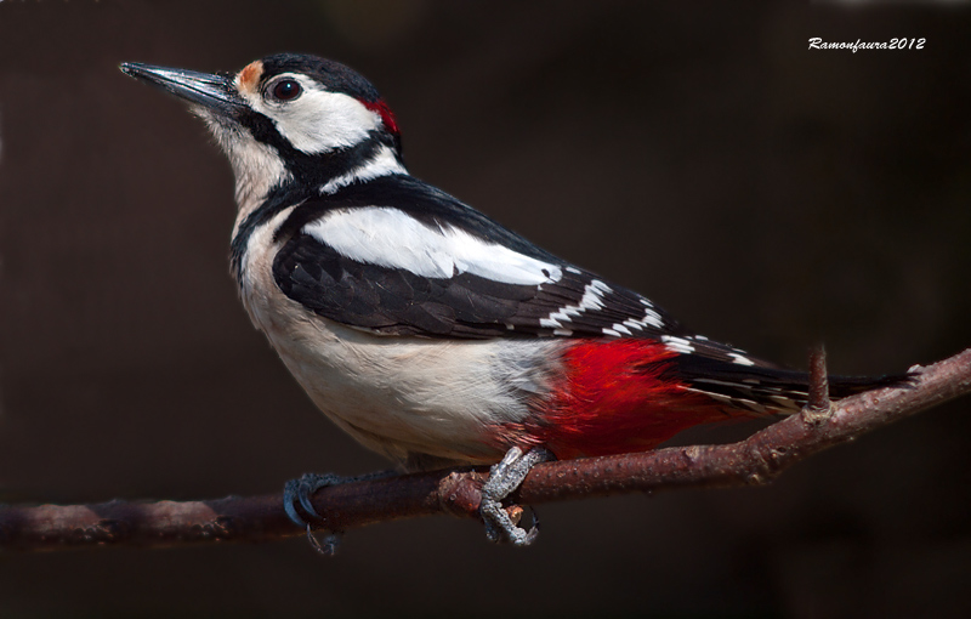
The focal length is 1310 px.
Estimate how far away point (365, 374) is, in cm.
32.2
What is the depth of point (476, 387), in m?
0.322
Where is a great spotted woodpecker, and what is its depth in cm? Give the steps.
Pixel: (443, 302)
Endpoints: (121, 66), (789, 412)
Size in the image = √((789 - 121)² + (412 - 66)²) = 752 px
Actual size ≈ 19.0 cm
Distance = focal length · actual size / size in the image = 1310 · 19.0 / 752 = 33.1 cm
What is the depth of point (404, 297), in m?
0.328
